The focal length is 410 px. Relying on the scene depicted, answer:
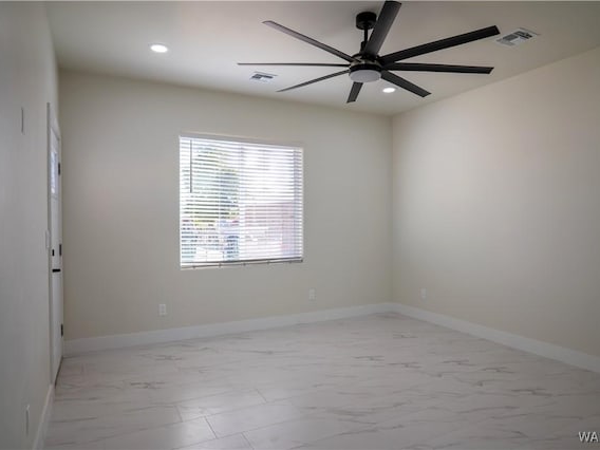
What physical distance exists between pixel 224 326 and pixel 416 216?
2.98m

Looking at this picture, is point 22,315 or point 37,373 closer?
point 22,315

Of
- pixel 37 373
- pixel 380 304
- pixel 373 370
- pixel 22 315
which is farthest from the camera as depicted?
pixel 380 304

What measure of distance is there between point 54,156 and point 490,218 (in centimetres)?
448

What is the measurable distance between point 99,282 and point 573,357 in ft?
15.5

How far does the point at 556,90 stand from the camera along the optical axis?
157 inches

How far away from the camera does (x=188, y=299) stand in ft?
15.6

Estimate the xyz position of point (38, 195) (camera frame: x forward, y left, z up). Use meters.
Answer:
(2.52, 1.60, 0.18)

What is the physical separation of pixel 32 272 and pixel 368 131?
4723 mm

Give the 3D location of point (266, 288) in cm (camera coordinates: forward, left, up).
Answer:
(523, 42, -81)

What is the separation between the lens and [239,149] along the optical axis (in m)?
5.07

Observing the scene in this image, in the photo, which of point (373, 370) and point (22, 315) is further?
point (373, 370)

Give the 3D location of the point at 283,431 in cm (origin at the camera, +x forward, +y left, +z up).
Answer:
(267, 11, -134)

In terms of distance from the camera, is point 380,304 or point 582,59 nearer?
point 582,59

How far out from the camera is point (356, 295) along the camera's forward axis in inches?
233

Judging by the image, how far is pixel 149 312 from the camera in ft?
14.9

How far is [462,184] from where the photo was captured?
5035mm

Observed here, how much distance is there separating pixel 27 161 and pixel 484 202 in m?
4.41

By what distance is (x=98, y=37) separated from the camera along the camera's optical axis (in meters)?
3.38

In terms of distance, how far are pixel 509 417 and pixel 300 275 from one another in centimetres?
307

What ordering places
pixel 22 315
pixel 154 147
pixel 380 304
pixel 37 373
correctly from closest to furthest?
pixel 22 315 → pixel 37 373 → pixel 154 147 → pixel 380 304

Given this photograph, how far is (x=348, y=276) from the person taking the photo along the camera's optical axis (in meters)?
5.84

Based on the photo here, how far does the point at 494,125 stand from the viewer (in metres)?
4.61
